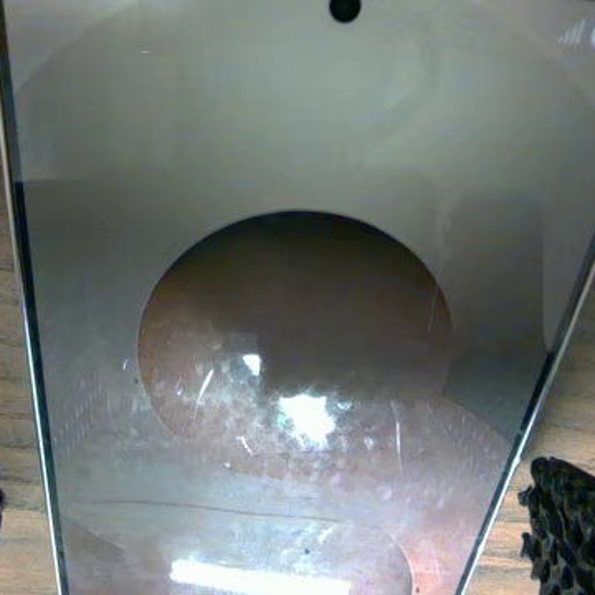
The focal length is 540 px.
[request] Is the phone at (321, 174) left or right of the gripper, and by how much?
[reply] right: 8 millimeters
